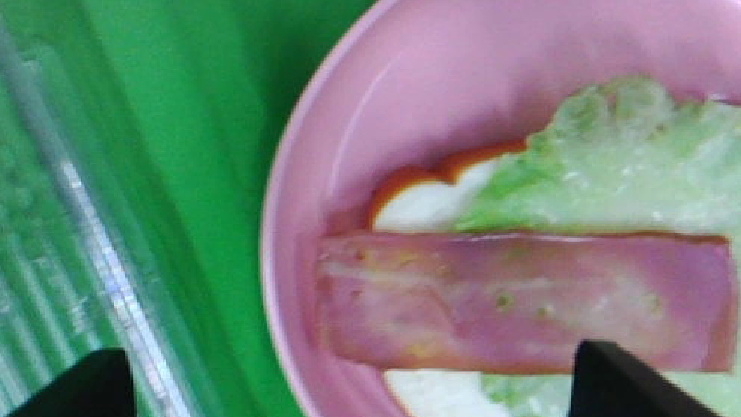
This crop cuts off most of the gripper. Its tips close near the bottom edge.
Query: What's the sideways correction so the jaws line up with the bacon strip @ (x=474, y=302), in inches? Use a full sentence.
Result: The horizontal offset in the image from the tool tip to the bacon strip @ (x=474, y=302) is 1.5 inches to the right.
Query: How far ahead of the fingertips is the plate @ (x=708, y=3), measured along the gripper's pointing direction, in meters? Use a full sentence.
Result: The along-axis distance from the fingertips to the plate @ (x=708, y=3) works out to 0.123 meters.
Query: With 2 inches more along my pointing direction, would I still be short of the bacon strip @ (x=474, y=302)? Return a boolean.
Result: True
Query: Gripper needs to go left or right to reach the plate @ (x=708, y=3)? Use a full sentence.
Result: Aligning the TCP with the plate @ (x=708, y=3) requires a shift to the right.
